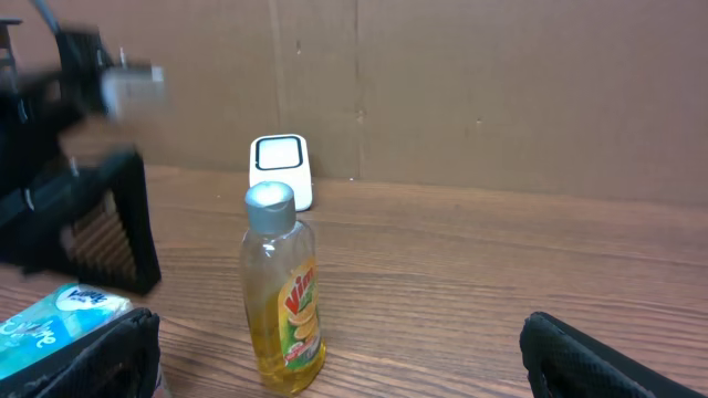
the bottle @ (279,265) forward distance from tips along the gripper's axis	12.1 cm.
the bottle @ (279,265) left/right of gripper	Left.
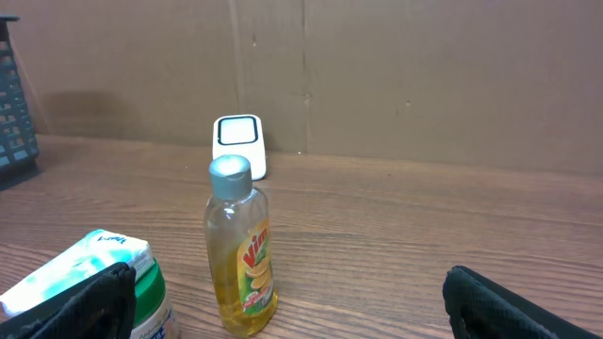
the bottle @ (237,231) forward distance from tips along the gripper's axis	12.0 cm.
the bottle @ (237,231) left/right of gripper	Left.
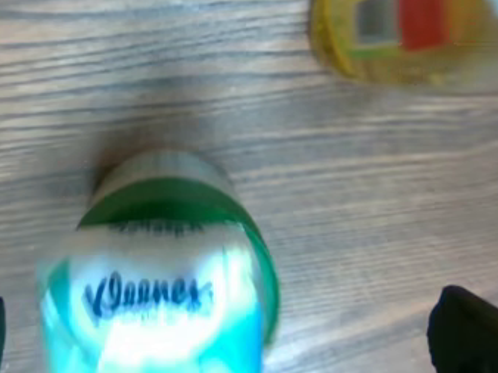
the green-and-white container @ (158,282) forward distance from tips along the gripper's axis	1.4 cm.
